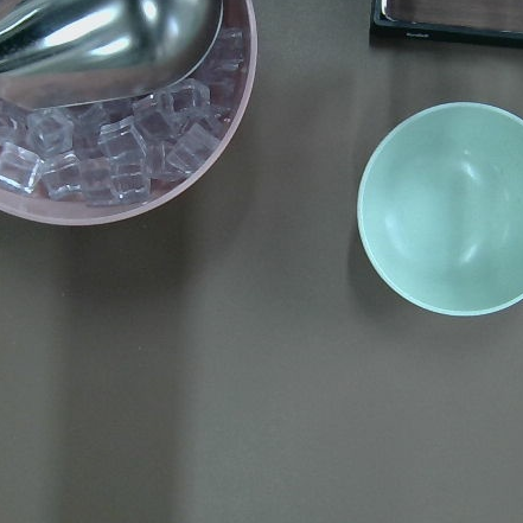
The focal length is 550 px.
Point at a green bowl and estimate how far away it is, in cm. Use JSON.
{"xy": [464, 205], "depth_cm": 39.5}
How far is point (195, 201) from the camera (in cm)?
39.9
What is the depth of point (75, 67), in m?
0.300
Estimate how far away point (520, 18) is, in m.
0.401
